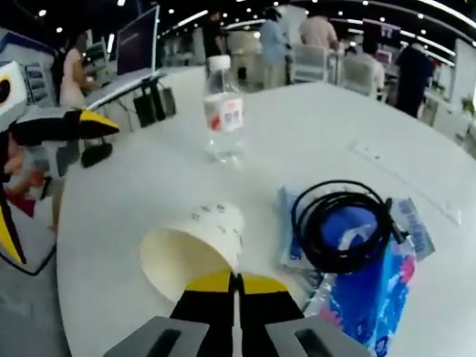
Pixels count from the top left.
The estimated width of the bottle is 0.06 m.
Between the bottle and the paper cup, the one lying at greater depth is the bottle.
